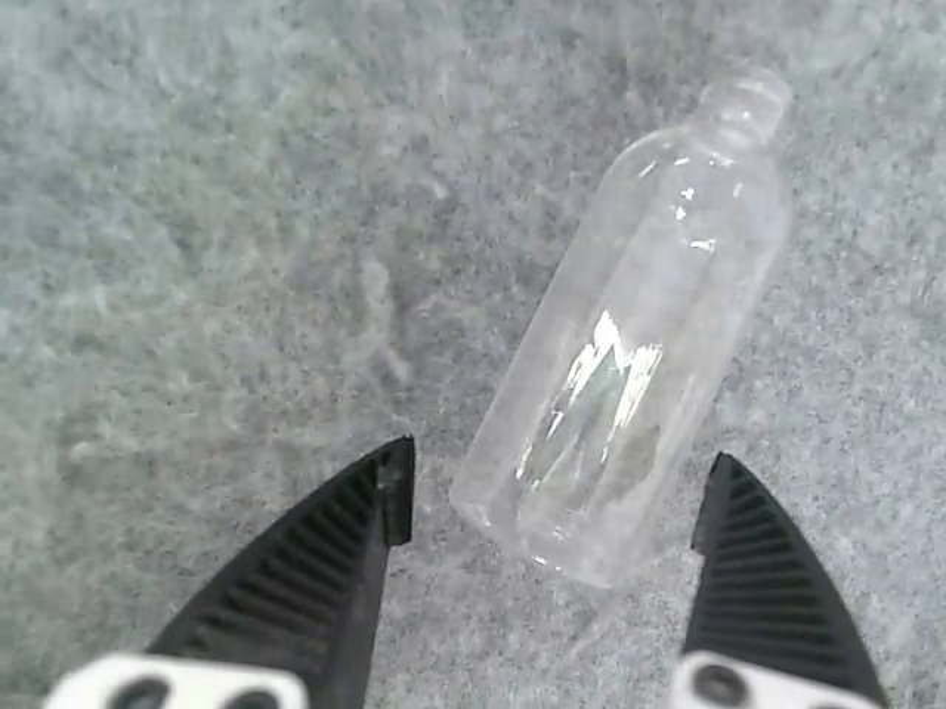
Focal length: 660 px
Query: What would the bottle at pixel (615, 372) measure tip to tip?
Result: Around 13.9 cm
